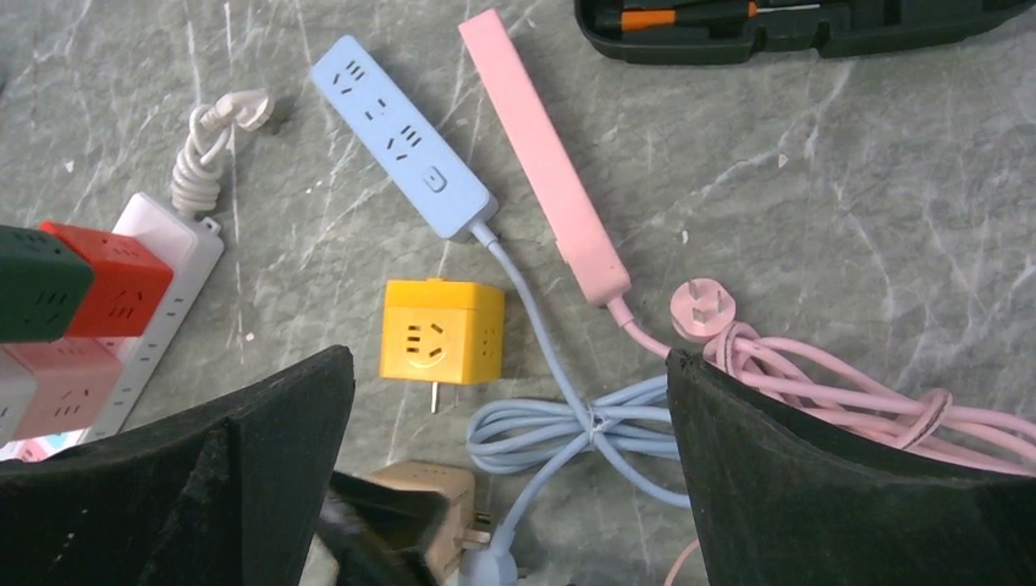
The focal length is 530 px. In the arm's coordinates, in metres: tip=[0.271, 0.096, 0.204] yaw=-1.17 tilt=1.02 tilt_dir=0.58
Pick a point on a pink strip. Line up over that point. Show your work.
Pink strip: at (584, 243)
Going straight down, the gripper lands at: (608, 355)
Gap right in the image ≈ -0.006 m
Gap up in the image ≈ 0.063 m
Image right, in the arm's axes = (cos(yaw), sin(yaw)) = (cos(-1.17), sin(-1.17)) = (0.390, -0.921)
Image up, in the arm's axes = (-sin(yaw), cos(yaw)) = (0.921, 0.390)
Move = gap right · image right + gap up · image up = -0.006 · (0.390, -0.921) + 0.063 · (0.921, 0.390) = (0.056, 0.030) m
New position = tip + move = (0.271, 0.096) + (0.056, 0.030) = (0.327, 0.126) m
Length of the move = √(0.056² + 0.030²) = 0.064 m
Lined up already (within 0.02 m)? 0.064 ≥ 0.02, so no
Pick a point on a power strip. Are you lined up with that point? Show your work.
Power strip: at (181, 241)
Going straight down, the gripper lands at: (608, 355)
Gap right in the image ≈ -0.312 m
Gap up in the image ≈ 0.086 m
Image right, in the arm's axes = (cos(yaw), sin(yaw)) = (cos(-1.17), sin(-1.17)) = (0.390, -0.921)
Image up, in the arm's axes = (-sin(yaw), cos(yaw)) = (0.921, 0.390)
Move = gap right · image right + gap up · image up = -0.312 · (0.390, -0.921) + 0.086 · (0.921, 0.390) = (-0.042, 0.321) m
New position = tip + move = (0.271, 0.096) + (-0.042, 0.321) = (0.229, 0.417) m
Length of the move = √((-0.042)² + 0.321²) = 0.324 m
Lined up (within 0.02 m)? 0.324 ≥ 0.02, so no
